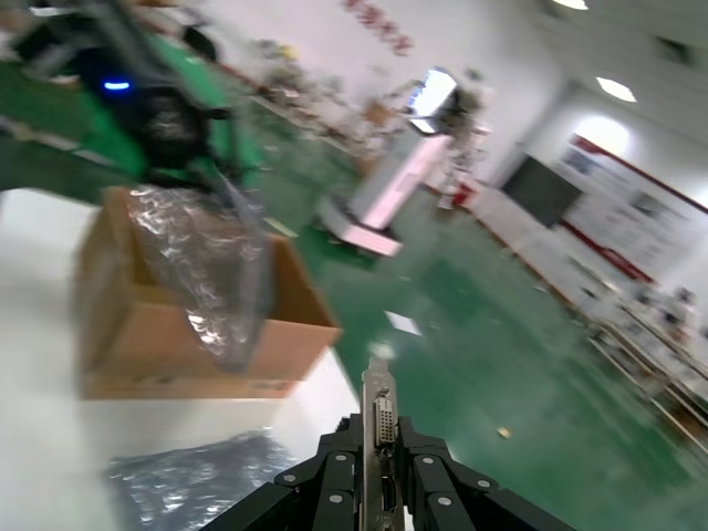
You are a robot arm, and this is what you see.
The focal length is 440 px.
Comparing how far point (101,412) and point (19,175) are from the camera, the nearer is point (101,412).
The z-distance from the camera to point (612,407) is 4.89 m.
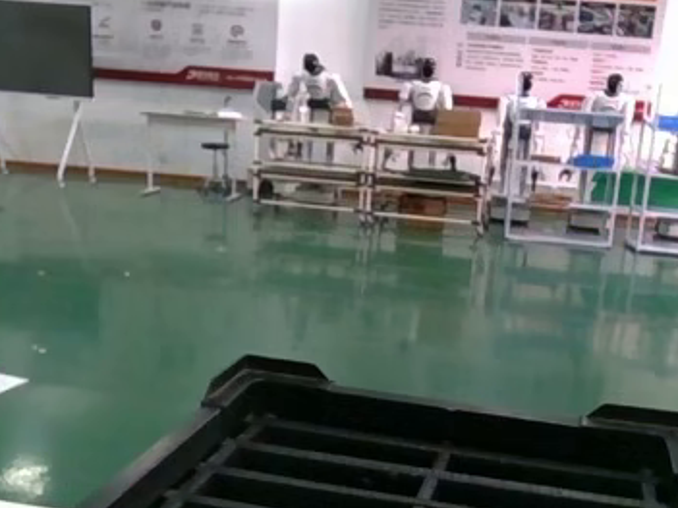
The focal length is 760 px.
Comparing how far point (559,138) and point (209,497) are from the camera, the nearer is point (209,497).
The z-distance from the camera to point (505,16) is 6.51 m.
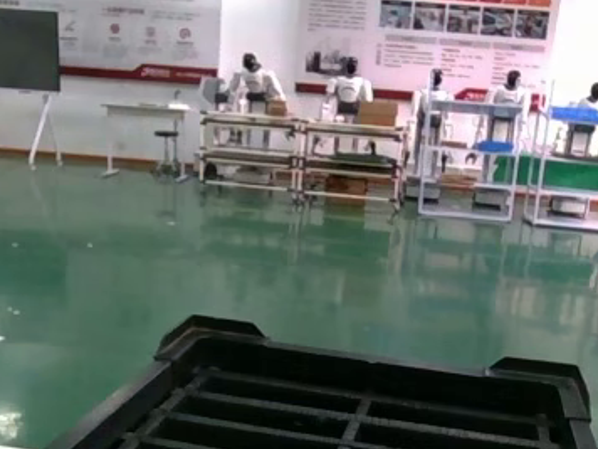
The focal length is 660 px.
Comparing how far point (353,426) and point (133,350) are from the camera, the nearer is point (353,426).
The z-distance from the camera to point (93,148) is 7.21 m.
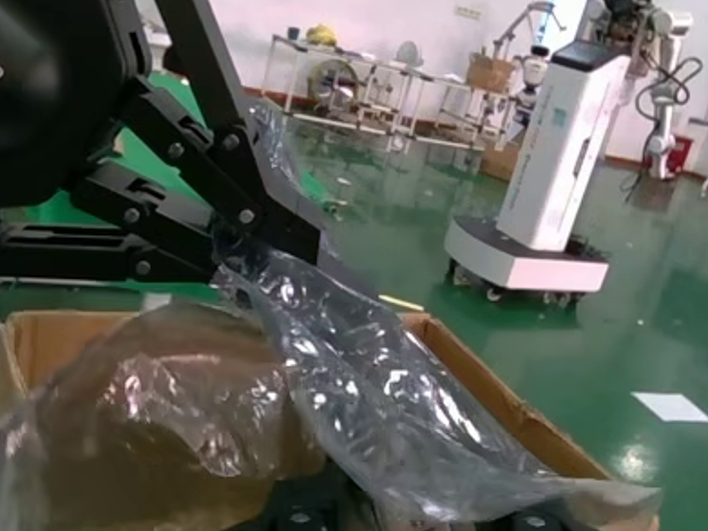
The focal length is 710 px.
Comparing how far point (315,100) and point (607,115) are from the camera, the nearer is point (607,115).
The z-distance from the camera to point (502,319) is 3.08 m.
